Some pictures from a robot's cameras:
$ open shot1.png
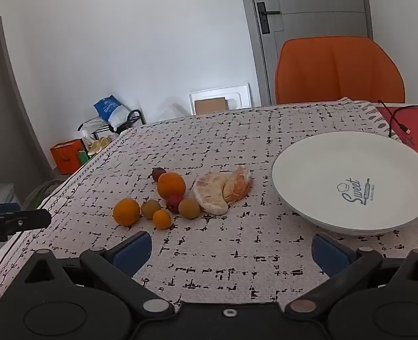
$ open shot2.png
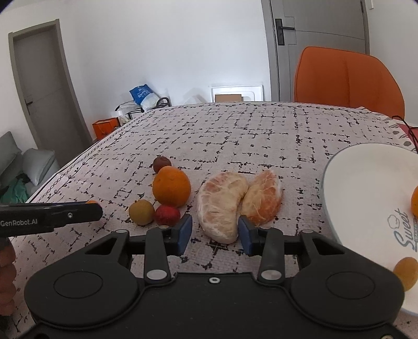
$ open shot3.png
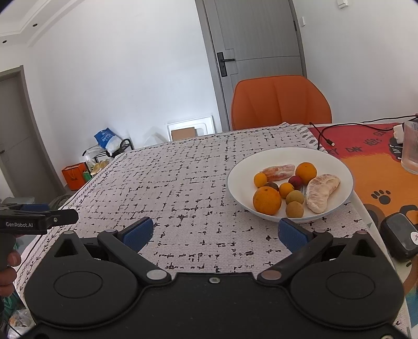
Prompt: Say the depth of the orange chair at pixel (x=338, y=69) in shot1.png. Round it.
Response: It's about 74 cm away.

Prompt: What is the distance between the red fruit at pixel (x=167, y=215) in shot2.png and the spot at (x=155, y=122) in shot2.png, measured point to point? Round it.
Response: roughly 33 cm

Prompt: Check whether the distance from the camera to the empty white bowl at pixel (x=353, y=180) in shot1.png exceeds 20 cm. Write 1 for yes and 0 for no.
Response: 1

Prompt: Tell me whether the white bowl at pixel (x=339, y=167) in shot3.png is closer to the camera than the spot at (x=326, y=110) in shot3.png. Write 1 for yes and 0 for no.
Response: 1

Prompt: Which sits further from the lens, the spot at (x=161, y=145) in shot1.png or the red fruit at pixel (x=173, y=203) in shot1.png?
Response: I think the spot at (x=161, y=145) in shot1.png.

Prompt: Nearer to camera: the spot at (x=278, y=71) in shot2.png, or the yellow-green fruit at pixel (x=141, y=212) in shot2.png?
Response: The yellow-green fruit at pixel (x=141, y=212) in shot2.png is the nearer one.

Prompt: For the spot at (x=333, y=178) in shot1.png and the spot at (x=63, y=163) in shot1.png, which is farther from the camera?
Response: The spot at (x=63, y=163) in shot1.png.

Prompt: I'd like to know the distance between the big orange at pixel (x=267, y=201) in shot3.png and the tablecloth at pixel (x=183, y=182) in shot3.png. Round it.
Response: That's roughly 21 cm.

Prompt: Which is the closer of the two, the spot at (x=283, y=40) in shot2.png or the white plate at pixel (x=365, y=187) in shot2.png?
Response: The white plate at pixel (x=365, y=187) in shot2.png is nearer.

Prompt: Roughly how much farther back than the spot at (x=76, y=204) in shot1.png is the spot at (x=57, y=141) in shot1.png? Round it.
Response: Roughly 207 cm.

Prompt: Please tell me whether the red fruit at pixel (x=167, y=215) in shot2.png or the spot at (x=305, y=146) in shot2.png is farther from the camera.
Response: Farther: the spot at (x=305, y=146) in shot2.png

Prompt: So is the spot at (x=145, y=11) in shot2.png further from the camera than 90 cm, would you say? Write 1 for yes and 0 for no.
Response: 1

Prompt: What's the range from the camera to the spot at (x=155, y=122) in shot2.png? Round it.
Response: Somewhere near 44 cm.

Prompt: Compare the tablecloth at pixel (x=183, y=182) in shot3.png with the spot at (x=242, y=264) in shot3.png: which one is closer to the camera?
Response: Pretty sure it's the spot at (x=242, y=264) in shot3.png.

